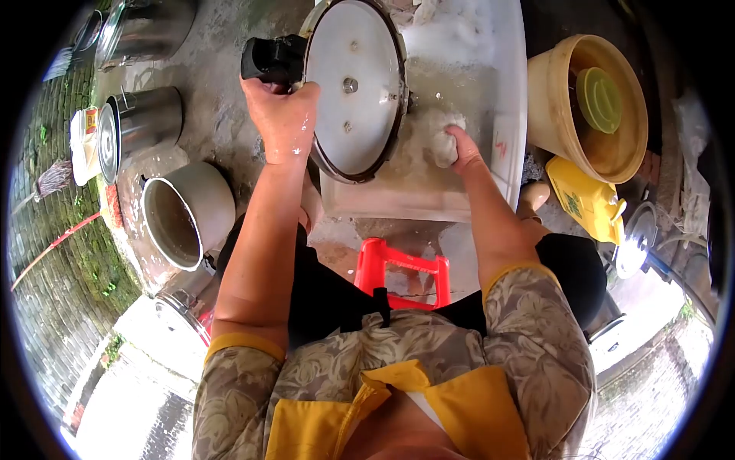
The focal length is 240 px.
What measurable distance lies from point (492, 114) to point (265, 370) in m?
0.714

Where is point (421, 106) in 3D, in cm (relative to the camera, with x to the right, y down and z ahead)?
(12.9, -32.8, 49.9)

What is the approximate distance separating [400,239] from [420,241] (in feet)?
0.219

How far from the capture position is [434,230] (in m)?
0.703

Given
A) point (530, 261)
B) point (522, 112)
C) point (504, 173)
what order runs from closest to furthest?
1. point (530, 261)
2. point (522, 112)
3. point (504, 173)

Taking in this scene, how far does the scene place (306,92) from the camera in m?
0.198

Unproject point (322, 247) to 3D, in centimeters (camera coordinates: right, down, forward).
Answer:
(-16.2, 2.4, 81.2)

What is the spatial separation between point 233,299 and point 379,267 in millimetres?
462

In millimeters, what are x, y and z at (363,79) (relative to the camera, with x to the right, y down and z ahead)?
(-12, -314, 383)

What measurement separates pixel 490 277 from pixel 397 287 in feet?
1.938

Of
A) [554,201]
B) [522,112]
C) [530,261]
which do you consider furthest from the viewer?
[554,201]

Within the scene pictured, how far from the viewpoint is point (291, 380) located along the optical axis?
0.200 meters

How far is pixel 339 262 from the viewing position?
33.31 inches

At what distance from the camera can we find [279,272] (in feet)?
0.841

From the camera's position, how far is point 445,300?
613 mm

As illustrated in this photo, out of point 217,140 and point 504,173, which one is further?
point 217,140

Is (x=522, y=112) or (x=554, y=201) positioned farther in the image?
(x=554, y=201)

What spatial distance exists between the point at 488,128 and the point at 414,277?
0.578 meters

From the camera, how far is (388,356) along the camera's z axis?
225 millimetres

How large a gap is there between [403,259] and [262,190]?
527 mm

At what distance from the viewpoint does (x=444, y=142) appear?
44.3 cm

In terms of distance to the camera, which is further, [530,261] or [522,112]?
[522,112]

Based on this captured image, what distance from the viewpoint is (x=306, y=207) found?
593 millimetres
